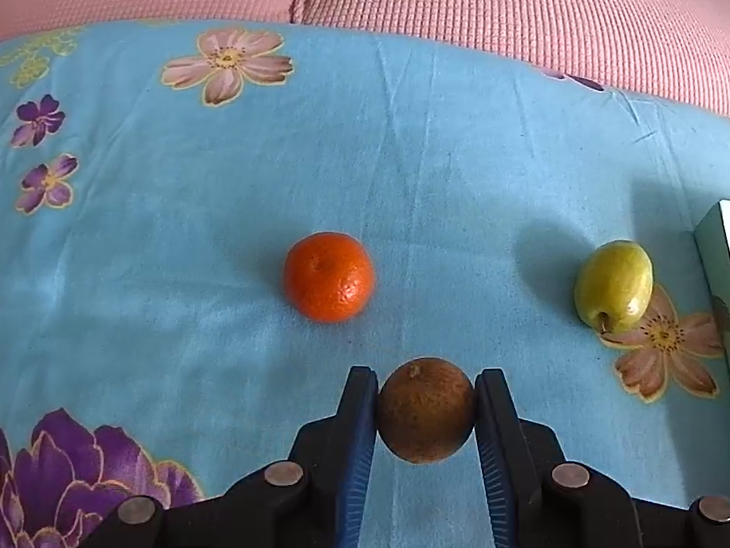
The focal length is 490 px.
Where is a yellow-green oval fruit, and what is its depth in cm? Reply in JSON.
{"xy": [613, 286], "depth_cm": 21.6}
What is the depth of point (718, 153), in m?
0.332
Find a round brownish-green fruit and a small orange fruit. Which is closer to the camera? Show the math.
Round brownish-green fruit: at (427, 397), depth ≈ 11.1 cm
Small orange fruit: at (329, 275), depth ≈ 19.8 cm
Comparison: 11.1 < 19.8
Answer: round brownish-green fruit
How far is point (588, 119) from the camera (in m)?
0.321
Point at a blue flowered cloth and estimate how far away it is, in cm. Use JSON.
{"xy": [50, 322], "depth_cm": 18.0}
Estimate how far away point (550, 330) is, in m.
0.229
